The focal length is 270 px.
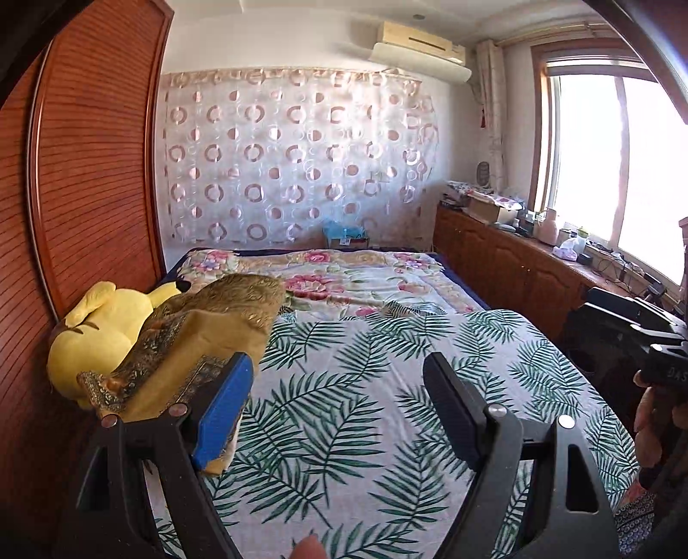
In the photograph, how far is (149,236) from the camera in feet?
3.120

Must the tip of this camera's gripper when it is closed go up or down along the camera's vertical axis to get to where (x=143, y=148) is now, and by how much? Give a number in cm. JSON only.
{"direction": "up", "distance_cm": 62.4}

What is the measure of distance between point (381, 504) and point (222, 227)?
6.692 feet

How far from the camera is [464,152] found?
6.341 feet

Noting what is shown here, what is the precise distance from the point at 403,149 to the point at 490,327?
1.851 m

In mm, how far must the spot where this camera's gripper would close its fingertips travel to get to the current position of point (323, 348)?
249

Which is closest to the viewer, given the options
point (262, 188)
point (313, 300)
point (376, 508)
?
point (376, 508)

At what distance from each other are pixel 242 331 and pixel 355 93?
6.633ft

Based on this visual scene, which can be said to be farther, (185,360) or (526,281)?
(526,281)

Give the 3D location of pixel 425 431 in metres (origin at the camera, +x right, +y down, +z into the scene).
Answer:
(0.097, 0.156, 0.251)

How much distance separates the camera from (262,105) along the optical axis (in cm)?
152.8

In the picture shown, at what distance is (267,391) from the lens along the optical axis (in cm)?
29.4

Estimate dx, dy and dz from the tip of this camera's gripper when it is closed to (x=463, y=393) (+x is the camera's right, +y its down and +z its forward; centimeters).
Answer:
(4.4, 0.1, -5.1)

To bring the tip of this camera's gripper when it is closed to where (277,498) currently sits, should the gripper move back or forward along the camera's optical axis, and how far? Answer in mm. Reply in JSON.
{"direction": "forward", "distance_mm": 47}

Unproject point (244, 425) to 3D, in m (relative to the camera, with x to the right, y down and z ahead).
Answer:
(-0.100, 0.147, 0.248)

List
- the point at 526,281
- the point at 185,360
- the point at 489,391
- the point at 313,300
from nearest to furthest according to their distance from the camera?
the point at 185,360
the point at 489,391
the point at 313,300
the point at 526,281

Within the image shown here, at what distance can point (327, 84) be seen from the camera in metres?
1.538

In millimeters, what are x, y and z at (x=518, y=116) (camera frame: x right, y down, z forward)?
(1399, -1335, 1358)

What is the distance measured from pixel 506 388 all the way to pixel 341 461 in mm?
250

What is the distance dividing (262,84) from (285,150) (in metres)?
0.576

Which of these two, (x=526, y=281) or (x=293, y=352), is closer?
(x=293, y=352)

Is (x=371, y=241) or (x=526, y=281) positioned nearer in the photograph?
(x=526, y=281)

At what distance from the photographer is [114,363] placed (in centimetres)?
39.7

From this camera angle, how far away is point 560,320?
101.1cm

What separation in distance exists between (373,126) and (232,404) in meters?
2.116

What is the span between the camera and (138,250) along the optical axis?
0.859 metres

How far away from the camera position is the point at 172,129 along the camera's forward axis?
142.6 centimetres
